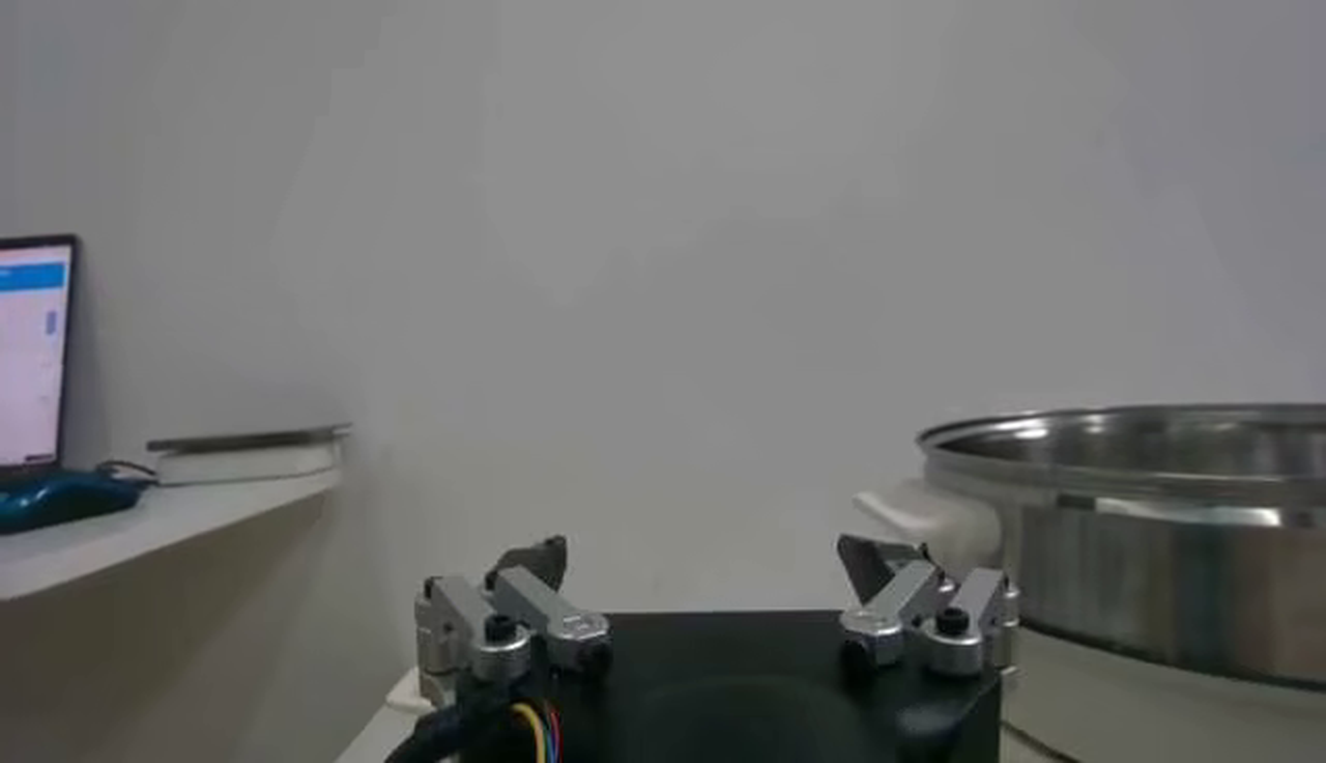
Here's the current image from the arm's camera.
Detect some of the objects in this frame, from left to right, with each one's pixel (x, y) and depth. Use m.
1. laptop: [36, 272]; 0.646 m
2. dark computer mouse: [65, 496]; 0.440 m
3. stainless steel pot: [1186, 538]; 0.244 m

